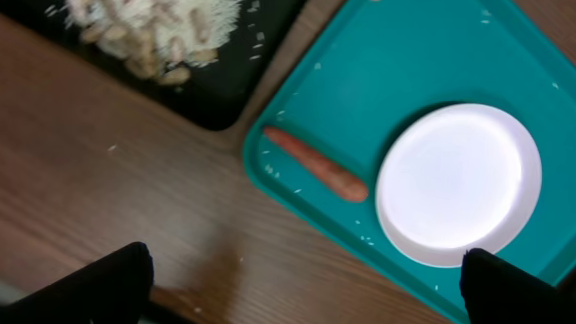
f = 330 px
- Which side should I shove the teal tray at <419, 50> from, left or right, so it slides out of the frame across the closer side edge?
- left
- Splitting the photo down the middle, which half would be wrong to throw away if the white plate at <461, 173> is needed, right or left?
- right
